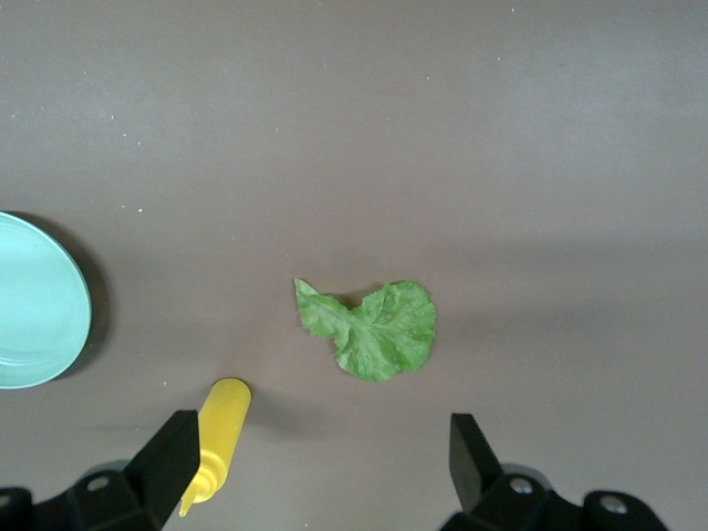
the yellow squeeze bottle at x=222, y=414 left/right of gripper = left
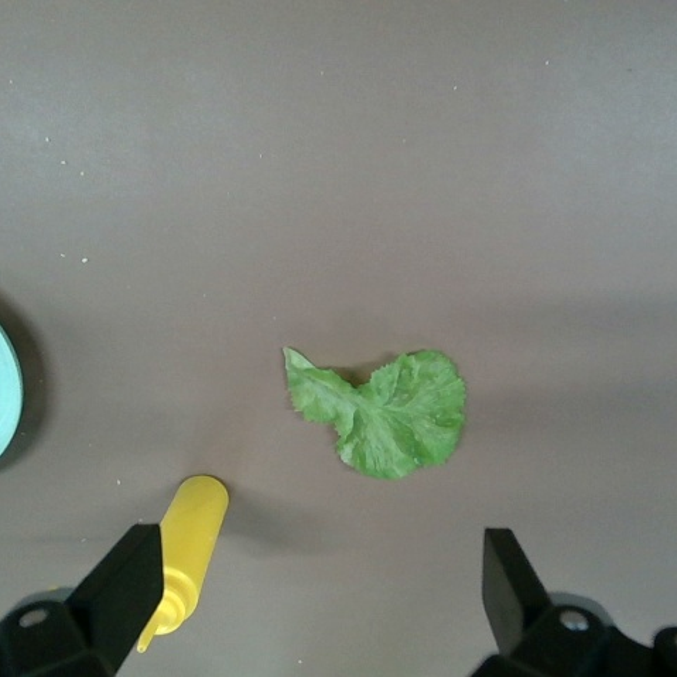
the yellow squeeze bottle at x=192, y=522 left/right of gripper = left
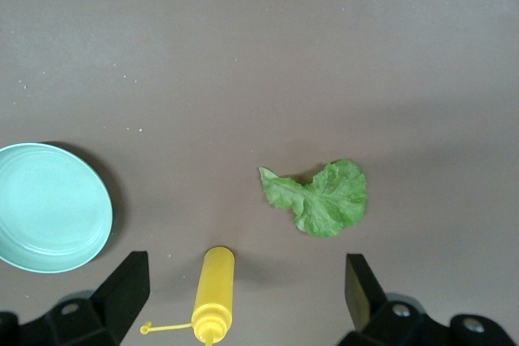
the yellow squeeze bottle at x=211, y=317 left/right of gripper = left
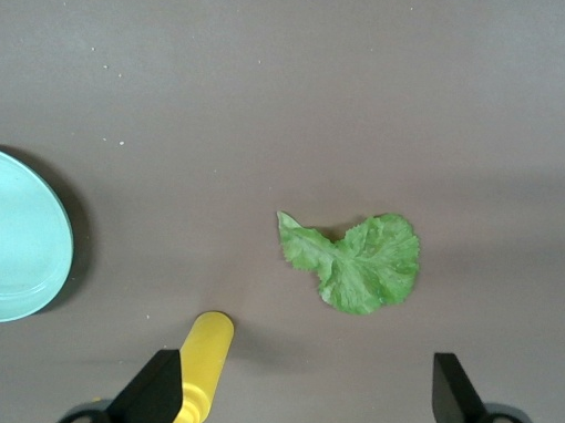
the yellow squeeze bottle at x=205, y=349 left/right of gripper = left
